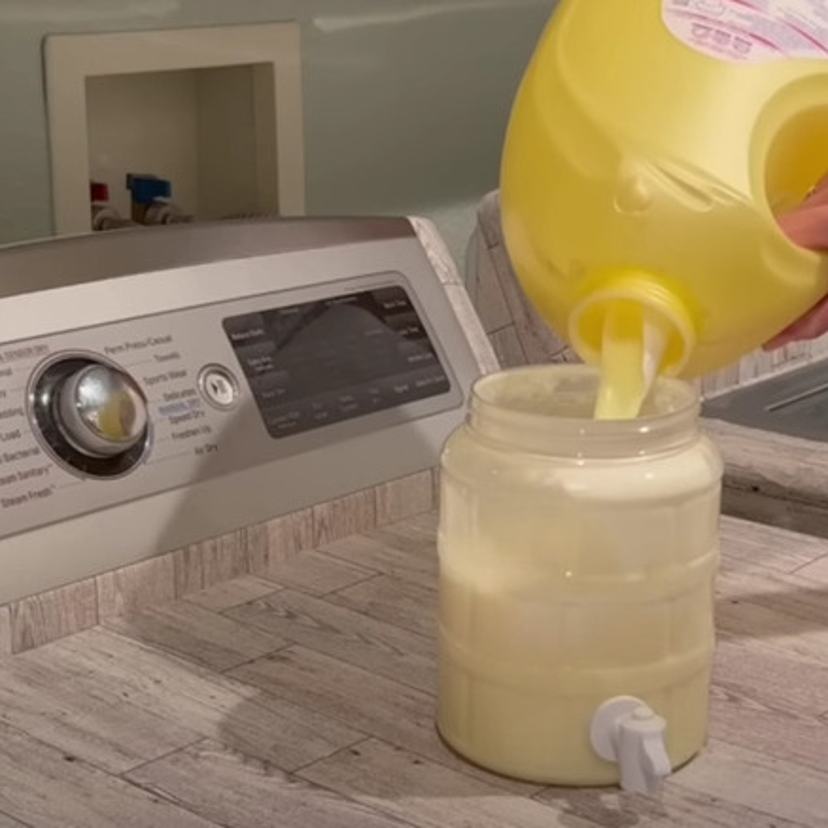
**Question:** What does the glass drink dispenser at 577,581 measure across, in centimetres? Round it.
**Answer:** approx. 16 centimetres

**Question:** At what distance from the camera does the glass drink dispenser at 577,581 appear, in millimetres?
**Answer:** approx. 1561 millimetres

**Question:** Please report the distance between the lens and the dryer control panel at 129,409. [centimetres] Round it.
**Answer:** approx. 175 centimetres

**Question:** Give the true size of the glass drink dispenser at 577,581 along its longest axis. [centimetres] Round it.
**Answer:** approx. 25 centimetres

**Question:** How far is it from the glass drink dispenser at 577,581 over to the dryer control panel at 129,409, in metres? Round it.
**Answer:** approx. 0.37 metres

